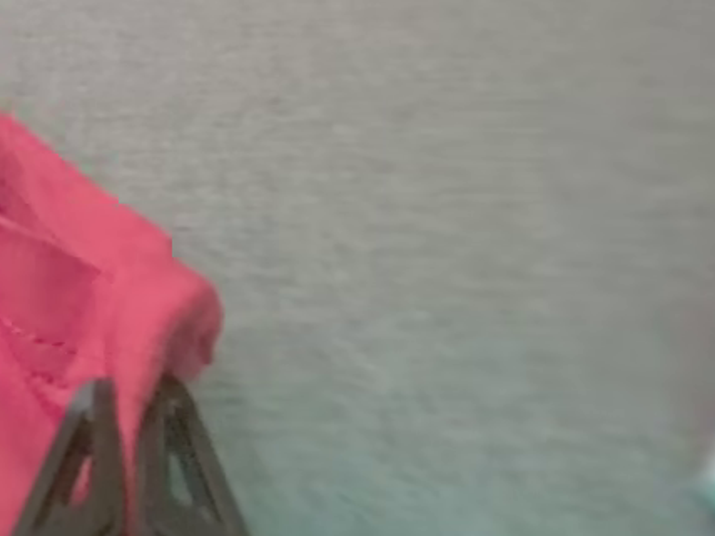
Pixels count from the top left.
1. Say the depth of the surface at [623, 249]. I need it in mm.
165 mm.
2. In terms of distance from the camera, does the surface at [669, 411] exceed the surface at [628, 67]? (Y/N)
N.
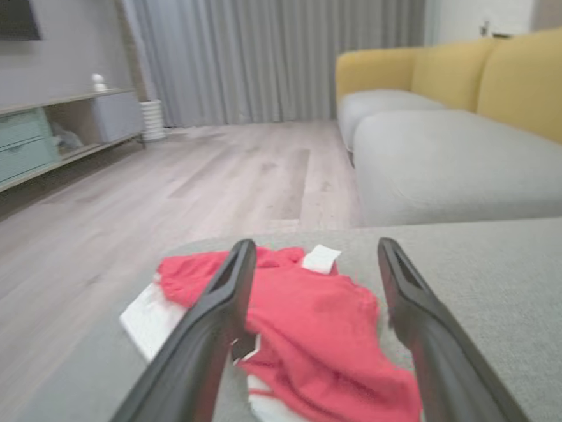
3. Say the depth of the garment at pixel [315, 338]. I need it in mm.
191 mm.
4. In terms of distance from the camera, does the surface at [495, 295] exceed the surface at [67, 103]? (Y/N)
N.
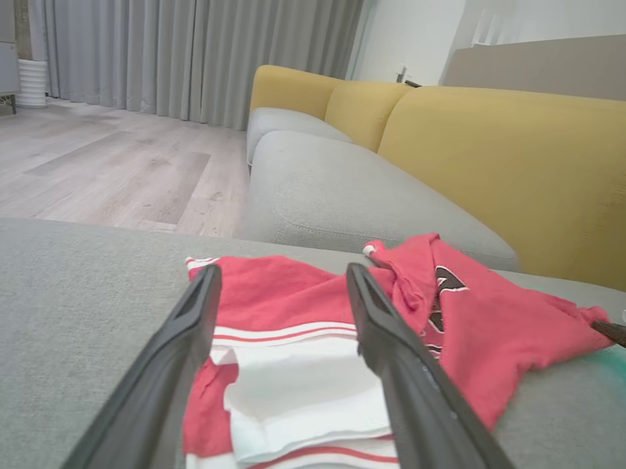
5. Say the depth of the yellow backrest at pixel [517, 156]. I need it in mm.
850 mm.
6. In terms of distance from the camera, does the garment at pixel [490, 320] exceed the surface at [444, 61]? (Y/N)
N.
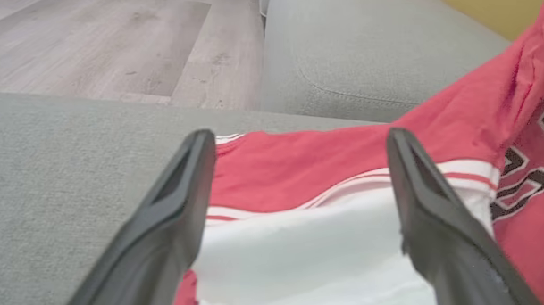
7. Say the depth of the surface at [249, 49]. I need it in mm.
1720 mm.
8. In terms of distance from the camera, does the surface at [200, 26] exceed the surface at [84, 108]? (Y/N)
Y.
